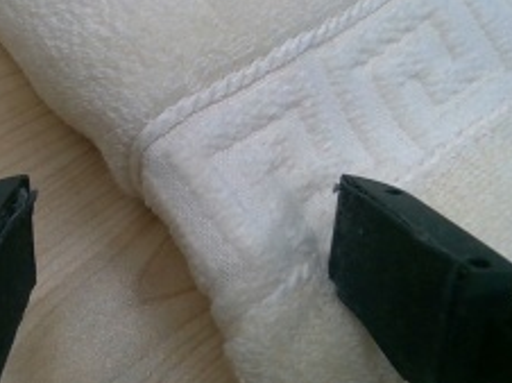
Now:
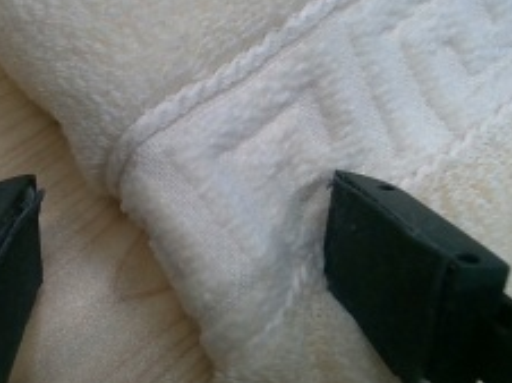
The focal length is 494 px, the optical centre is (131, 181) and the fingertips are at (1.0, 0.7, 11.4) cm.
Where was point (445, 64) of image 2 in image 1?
[412, 94]
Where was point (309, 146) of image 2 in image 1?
[299, 152]
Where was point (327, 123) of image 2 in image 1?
[311, 137]
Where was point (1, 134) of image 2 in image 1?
[41, 164]
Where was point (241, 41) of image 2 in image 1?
[231, 63]
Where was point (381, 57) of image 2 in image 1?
[354, 87]
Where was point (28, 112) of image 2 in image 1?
[66, 143]
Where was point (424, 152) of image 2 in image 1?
[401, 164]
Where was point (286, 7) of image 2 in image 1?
[269, 40]
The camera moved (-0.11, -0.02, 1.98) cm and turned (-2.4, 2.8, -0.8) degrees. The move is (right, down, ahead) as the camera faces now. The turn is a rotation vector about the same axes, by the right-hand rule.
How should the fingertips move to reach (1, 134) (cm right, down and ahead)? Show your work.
Match in image 1: (41, 164)
Lens distortion: small, but the point shifts too little to triangulate reliably
Depth by eye ≈ 12.7 cm
Right of the camera = (x − centre x) × depth ÷ focal length = (1 − 131) × 12.7 ÷ 494 = -3.3 cm
Down from the camera = (y − centre y) × depth ÷ focal length = (134 − 181) × 12.7 ÷ 494 = -1.2 cm
Offset = (right, down, depth) − fingertips = (-3.3, -1.2, 12.7) − (1.0, 0.7, 11.4) = (-4.3, -1.9, 1.3) cm
Between the fingers? no
